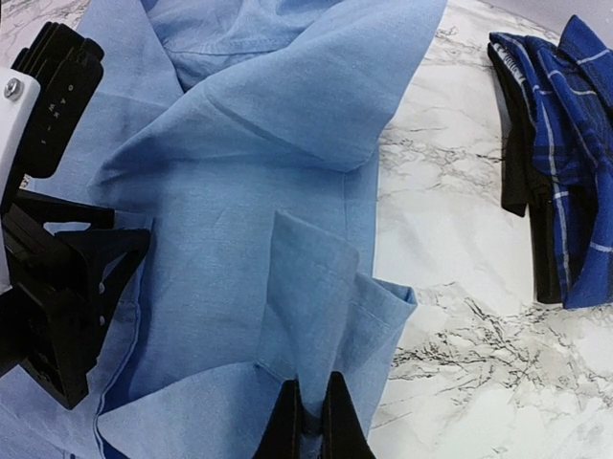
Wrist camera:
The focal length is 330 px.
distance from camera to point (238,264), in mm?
Approximately 189 mm.
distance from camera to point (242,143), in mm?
Approximately 161 mm.
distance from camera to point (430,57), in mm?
Approximately 246 mm.
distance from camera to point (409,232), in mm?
Approximately 203 mm.
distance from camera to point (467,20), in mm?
Approximately 266 mm.
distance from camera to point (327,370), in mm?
Approximately 88 mm.
